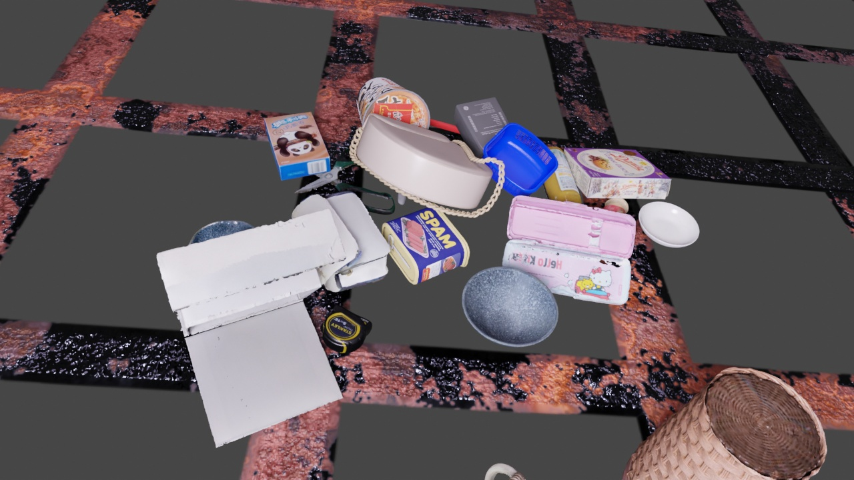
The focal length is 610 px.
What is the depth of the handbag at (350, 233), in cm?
91.2
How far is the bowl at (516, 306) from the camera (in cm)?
87.3
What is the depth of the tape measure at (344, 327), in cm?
83.8
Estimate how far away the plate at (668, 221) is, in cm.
105.7
